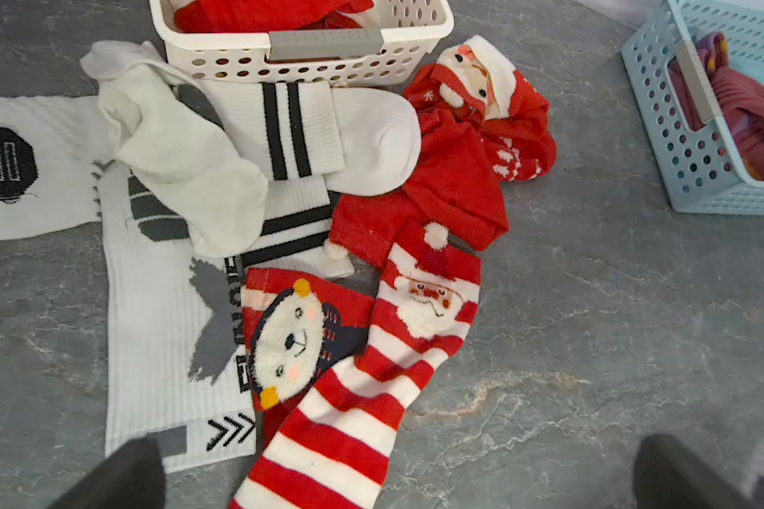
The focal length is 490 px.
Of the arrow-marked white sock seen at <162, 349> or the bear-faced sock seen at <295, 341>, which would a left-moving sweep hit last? the arrow-marked white sock
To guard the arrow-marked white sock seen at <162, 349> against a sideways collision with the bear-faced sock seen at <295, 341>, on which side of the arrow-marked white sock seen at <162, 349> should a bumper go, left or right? right
